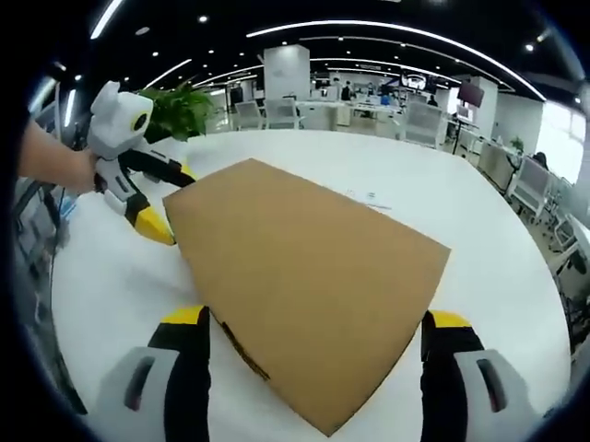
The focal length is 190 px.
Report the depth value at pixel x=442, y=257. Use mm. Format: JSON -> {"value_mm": 118}
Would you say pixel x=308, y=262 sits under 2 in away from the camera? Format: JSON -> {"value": false}
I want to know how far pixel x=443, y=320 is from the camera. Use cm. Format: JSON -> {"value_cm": 7.4}
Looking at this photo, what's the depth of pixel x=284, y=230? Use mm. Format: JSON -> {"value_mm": 148}
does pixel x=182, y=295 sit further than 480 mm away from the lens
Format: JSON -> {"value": false}
